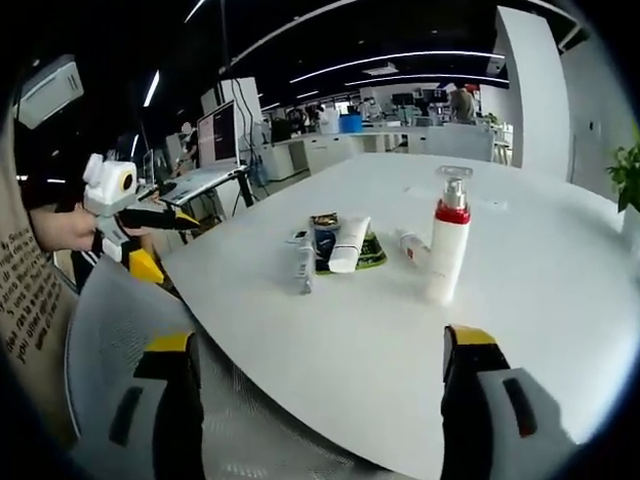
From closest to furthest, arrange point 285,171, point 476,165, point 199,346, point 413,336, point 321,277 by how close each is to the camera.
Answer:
1. point 413,336
2. point 199,346
3. point 321,277
4. point 476,165
5. point 285,171

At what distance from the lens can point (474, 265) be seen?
10.95 inches

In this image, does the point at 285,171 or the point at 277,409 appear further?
the point at 285,171

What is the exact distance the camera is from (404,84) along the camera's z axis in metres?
4.080

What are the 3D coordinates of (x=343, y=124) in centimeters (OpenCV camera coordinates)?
(32.3, -161.6, 271.0)

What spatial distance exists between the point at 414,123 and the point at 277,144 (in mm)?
2688

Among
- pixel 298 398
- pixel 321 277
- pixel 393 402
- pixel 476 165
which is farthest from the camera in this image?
pixel 476 165

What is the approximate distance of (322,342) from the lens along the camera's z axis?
232 mm

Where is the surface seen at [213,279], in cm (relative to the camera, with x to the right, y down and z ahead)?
(-20.3, 7.6, 37.5)

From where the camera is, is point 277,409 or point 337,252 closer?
point 277,409

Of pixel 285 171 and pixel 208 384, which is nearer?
pixel 208 384

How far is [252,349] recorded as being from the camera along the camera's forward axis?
0.767ft

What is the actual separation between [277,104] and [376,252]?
5.949 metres

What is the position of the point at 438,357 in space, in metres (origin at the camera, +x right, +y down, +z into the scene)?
(0.125, 0.125, 0.179)

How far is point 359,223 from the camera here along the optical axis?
415mm

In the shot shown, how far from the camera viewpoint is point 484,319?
196mm

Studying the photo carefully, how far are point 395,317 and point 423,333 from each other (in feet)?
0.137

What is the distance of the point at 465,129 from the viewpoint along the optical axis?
882 millimetres

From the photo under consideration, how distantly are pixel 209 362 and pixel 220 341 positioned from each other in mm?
36

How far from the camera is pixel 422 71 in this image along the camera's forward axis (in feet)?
12.215

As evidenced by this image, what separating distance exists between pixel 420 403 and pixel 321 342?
5.23 inches

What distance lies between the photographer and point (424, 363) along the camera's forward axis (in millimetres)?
178

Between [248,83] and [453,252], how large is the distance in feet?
17.389
